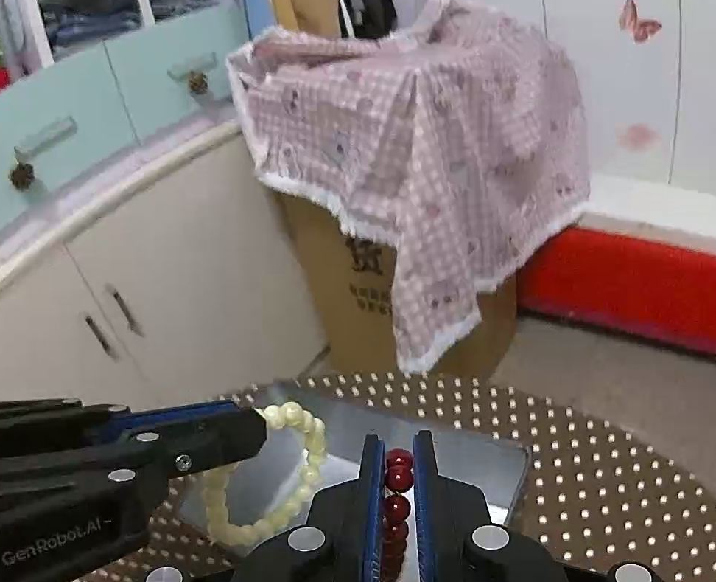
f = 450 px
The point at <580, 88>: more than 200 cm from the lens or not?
no
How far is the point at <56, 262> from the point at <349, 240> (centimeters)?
about 62.0 cm
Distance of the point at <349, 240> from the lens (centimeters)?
about 102.0 cm
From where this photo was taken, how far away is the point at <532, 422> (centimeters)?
about 25.9 cm
